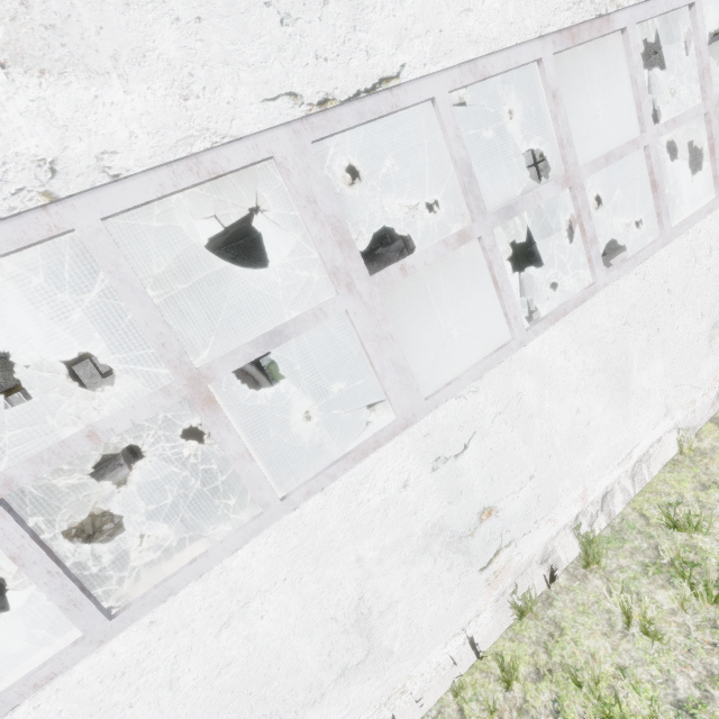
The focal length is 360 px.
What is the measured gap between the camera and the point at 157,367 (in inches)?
319

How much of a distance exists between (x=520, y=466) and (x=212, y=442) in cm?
731

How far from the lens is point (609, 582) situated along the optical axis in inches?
152

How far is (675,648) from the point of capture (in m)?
3.19

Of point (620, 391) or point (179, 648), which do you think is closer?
point (179, 648)

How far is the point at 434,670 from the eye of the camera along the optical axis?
11.6 feet

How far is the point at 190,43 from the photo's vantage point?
2191 mm

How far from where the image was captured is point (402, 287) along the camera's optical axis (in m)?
10.3

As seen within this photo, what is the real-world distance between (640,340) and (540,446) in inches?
75.4

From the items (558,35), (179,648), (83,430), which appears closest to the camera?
(83,430)

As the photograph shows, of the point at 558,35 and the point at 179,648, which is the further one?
the point at 558,35

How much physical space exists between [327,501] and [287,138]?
272cm

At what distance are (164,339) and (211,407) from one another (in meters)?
0.54

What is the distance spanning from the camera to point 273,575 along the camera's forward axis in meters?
2.77

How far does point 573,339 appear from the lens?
384cm

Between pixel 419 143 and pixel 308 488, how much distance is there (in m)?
17.7

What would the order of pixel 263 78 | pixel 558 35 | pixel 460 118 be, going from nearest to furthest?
pixel 263 78 → pixel 558 35 → pixel 460 118

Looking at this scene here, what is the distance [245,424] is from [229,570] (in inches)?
261

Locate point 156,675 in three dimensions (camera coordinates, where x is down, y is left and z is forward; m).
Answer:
(2.20, 1.41, 2.50)

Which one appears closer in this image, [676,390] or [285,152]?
[285,152]

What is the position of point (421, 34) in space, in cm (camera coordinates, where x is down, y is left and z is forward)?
(-252, -48, 278)

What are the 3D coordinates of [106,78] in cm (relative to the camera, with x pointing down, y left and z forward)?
(-160, 144, 205)

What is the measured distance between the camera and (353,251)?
2.79 meters
